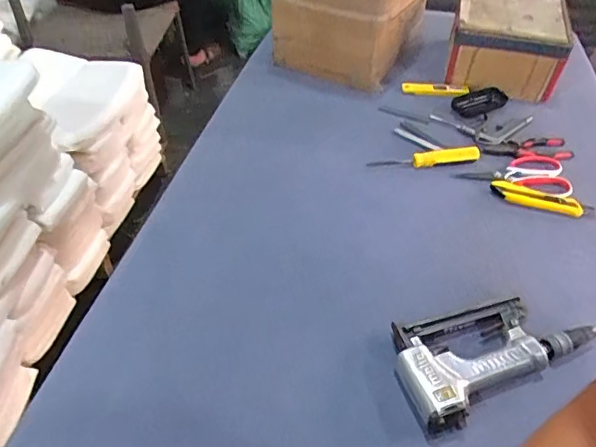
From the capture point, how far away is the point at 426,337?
61.6 centimetres

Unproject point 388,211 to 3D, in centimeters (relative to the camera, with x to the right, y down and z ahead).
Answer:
(14.4, -2.0, 79.4)

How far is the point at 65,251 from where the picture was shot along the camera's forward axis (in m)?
1.355

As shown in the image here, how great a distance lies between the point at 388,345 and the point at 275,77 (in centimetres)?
61.1

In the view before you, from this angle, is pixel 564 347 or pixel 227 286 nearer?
pixel 564 347

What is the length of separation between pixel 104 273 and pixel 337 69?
1.042m

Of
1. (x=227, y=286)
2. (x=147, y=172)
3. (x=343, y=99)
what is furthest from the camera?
(x=147, y=172)

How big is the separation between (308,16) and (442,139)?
0.332m

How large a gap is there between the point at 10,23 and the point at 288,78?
1.679 meters

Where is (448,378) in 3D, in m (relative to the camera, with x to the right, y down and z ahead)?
(0.170, 0.176, 0.563)

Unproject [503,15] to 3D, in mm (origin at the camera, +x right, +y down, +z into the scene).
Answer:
(401, -407, 969)

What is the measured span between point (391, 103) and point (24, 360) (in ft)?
3.467

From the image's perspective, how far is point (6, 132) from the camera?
980 mm

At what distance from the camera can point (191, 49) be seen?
7.590 feet

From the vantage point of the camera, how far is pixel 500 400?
1.925 ft

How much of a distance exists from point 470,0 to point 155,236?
2.483 feet

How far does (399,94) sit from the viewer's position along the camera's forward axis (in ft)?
3.286

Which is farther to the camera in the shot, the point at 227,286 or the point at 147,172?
the point at 147,172

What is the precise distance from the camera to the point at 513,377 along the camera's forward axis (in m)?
0.587

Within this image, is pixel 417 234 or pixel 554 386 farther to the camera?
pixel 417 234

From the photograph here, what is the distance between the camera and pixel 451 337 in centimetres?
62.3

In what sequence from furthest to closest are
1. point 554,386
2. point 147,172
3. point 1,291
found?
point 147,172 → point 1,291 → point 554,386

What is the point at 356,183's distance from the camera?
0.845 metres
